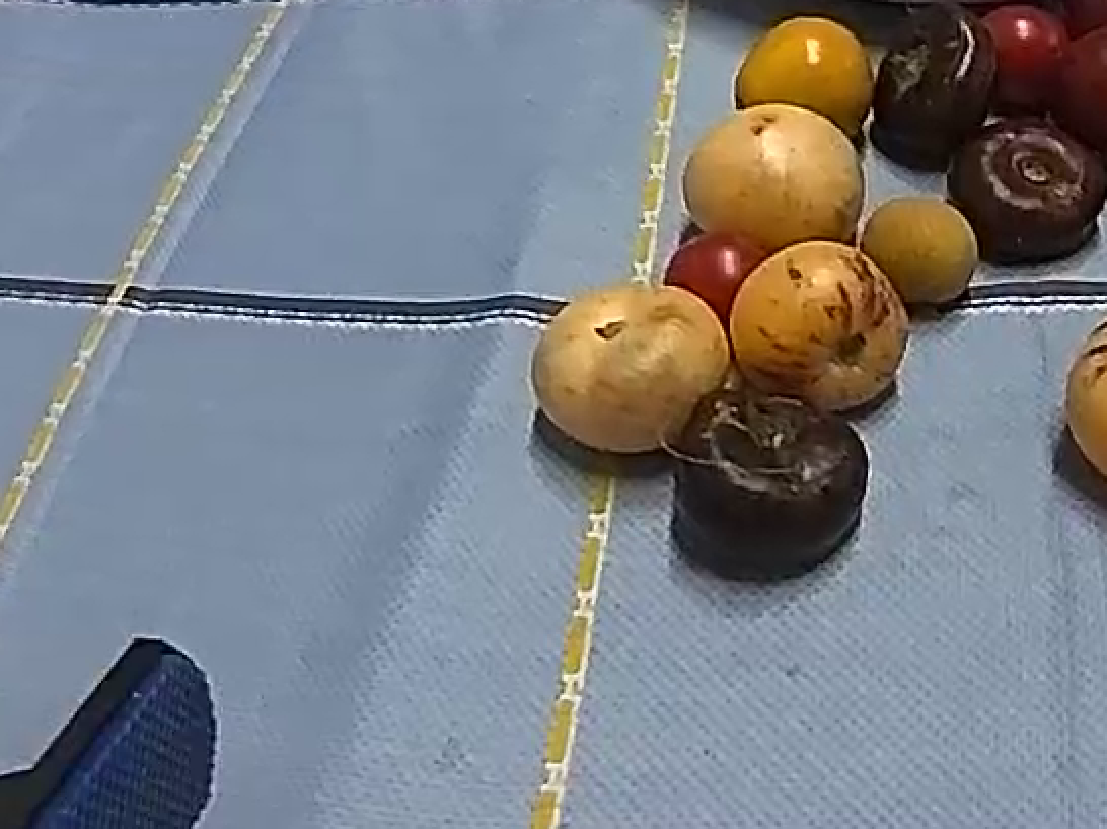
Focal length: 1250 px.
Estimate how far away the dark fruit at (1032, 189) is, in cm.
34.6
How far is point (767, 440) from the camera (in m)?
0.263
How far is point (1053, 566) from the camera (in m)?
0.260
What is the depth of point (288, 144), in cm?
38.8
